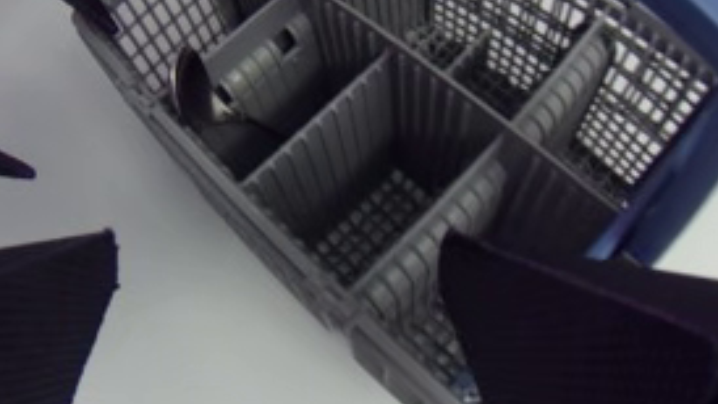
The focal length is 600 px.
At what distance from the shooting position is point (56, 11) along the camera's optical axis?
372mm

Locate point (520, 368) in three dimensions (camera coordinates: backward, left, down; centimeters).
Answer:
(-9.1, -2.6, 2.7)

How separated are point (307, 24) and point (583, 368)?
7.47 inches

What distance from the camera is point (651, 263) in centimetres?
15.9

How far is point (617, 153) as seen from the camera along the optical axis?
10.47 inches

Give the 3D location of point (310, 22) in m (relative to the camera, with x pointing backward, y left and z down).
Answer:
(-0.230, 0.019, -0.072)

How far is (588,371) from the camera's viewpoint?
0.239ft

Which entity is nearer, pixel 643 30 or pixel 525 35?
pixel 643 30

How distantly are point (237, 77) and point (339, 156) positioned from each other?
1.98 inches

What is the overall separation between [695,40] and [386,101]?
0.144m

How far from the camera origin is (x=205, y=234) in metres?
0.303

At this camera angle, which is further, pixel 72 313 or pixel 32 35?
pixel 32 35

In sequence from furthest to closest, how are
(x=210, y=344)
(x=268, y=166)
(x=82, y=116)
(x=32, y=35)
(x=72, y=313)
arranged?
1. (x=32, y=35)
2. (x=82, y=116)
3. (x=210, y=344)
4. (x=268, y=166)
5. (x=72, y=313)

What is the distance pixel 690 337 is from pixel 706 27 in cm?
5.8

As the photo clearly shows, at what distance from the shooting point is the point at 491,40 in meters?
0.273

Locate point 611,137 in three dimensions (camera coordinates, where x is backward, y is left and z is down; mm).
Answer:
(-259, -118, -26)

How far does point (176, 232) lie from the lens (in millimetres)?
304

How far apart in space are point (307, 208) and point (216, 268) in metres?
0.082

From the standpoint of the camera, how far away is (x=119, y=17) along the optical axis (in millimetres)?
234

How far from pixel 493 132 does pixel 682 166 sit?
0.255 ft

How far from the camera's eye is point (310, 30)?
234 mm

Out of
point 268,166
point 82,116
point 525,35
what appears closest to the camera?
point 268,166
